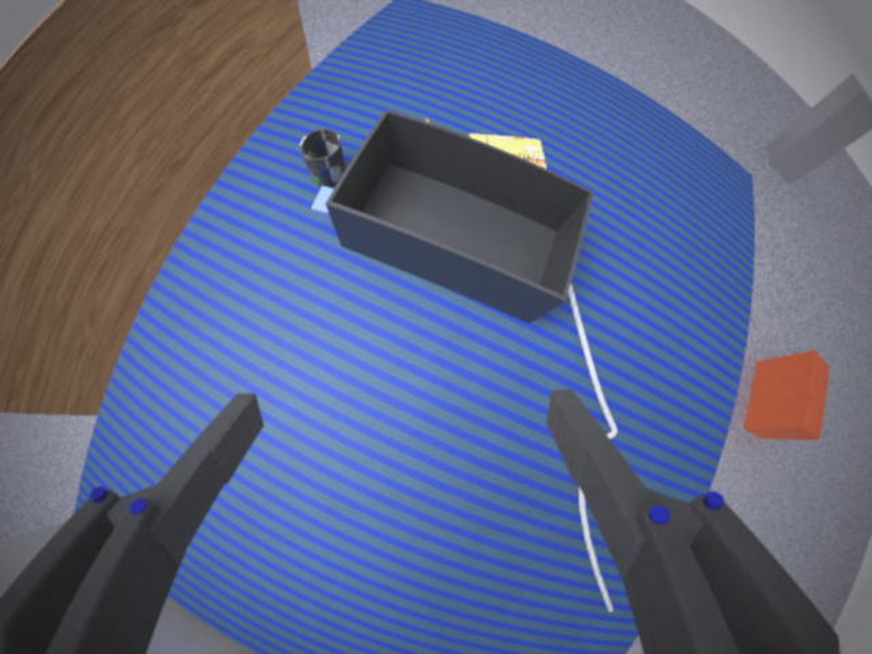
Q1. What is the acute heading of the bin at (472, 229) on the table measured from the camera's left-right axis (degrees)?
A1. 22

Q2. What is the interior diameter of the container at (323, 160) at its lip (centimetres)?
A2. 4

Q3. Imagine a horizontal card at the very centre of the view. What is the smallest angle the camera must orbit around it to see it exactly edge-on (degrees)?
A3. 78

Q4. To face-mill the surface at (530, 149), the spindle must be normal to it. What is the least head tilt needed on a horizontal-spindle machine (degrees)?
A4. 90

